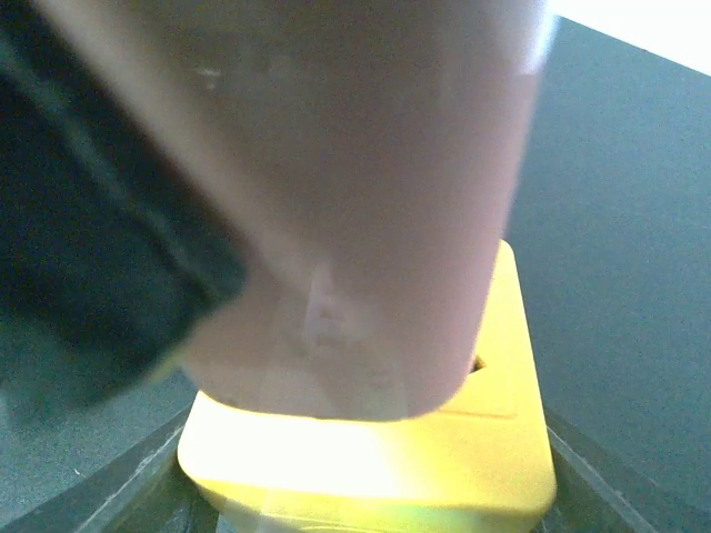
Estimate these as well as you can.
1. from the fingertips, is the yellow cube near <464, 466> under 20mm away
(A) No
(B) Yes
A
